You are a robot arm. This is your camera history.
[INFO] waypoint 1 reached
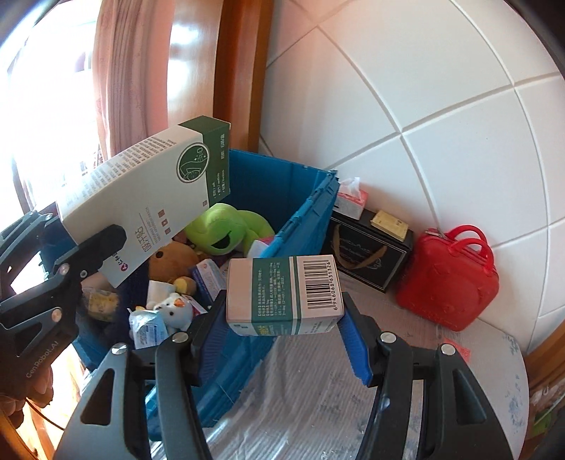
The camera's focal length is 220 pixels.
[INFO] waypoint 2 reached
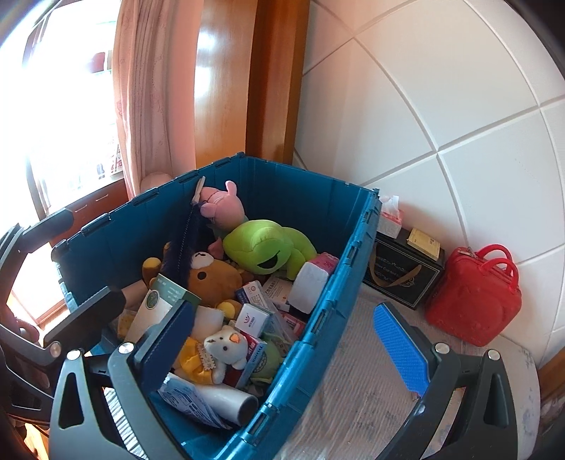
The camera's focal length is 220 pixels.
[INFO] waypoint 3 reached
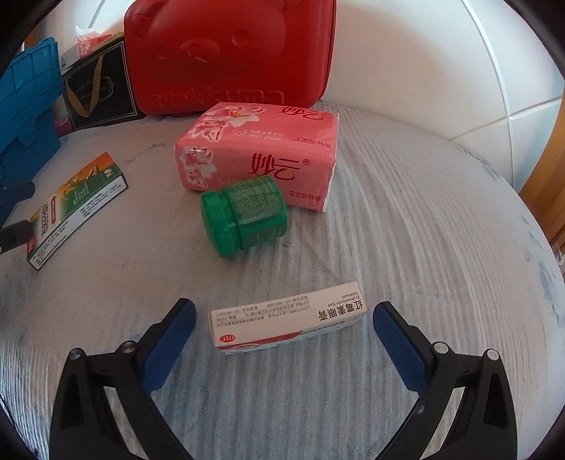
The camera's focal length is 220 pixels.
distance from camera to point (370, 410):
8.1 centimeters
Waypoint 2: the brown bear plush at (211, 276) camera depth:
32.8 centimeters
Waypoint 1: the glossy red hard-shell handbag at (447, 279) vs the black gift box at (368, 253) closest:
the glossy red hard-shell handbag
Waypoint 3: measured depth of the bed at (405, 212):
16.9 centimeters
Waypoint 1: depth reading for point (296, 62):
50.3 centimeters
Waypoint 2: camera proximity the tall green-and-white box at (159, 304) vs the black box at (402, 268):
the tall green-and-white box
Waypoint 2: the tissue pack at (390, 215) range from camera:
52.0 centimeters
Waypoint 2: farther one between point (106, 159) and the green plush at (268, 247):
point (106, 159)
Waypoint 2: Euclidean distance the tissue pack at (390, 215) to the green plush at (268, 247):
35.4 centimeters
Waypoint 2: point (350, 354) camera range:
45.5 centimeters
